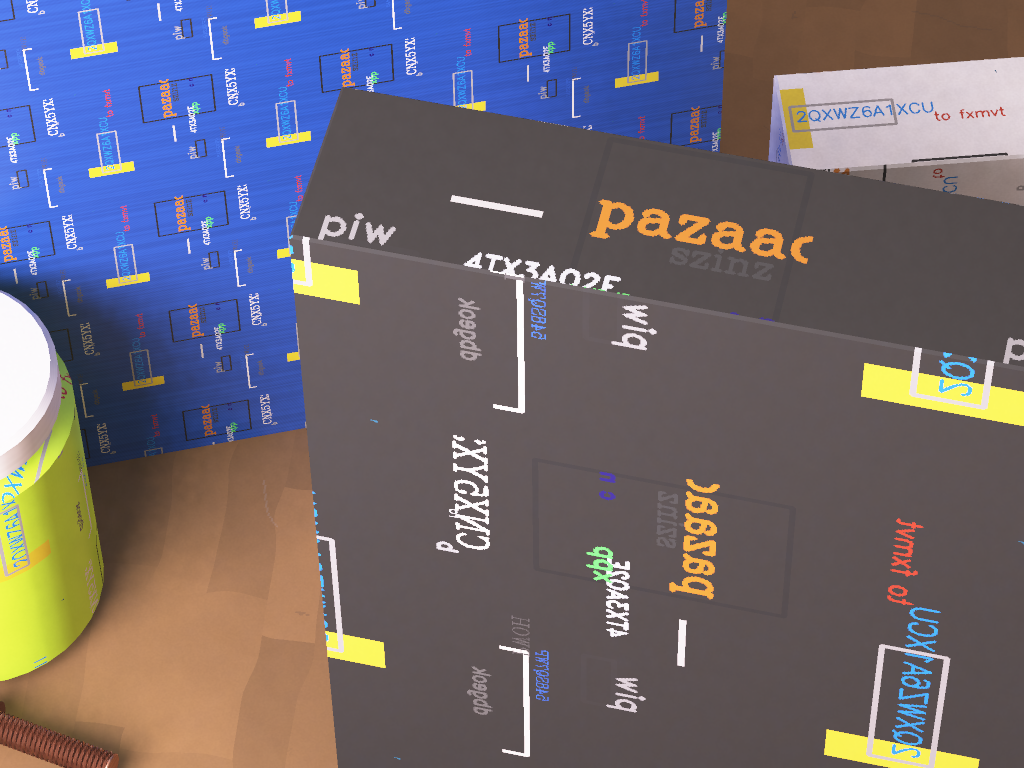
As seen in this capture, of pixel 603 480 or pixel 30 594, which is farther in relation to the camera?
pixel 30 594

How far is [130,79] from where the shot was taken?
1118mm

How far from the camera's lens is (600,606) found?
1.08m

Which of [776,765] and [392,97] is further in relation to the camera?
[776,765]

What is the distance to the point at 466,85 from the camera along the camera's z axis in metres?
1.15

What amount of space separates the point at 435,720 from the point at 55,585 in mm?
128

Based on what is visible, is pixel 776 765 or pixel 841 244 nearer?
pixel 841 244

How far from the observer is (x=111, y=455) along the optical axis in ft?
4.14

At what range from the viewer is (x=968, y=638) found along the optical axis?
3.447 ft

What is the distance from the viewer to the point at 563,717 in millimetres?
1133

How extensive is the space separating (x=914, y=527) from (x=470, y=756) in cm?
20.4

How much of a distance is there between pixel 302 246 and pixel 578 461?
10.1 centimetres

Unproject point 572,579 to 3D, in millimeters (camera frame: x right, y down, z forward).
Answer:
(17, 54, 1074)

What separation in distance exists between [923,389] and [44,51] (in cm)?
28.8

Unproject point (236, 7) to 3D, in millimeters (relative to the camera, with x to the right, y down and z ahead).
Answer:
(-79, -107, 1104)

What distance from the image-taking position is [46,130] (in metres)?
1.13

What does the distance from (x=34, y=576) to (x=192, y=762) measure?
78 millimetres

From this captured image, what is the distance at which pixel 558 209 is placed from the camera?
98.3 centimetres

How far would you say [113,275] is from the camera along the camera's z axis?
118.8cm

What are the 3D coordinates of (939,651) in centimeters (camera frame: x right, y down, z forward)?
(11.7, 7.3, 105.9)

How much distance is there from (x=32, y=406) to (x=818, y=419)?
10.37 inches
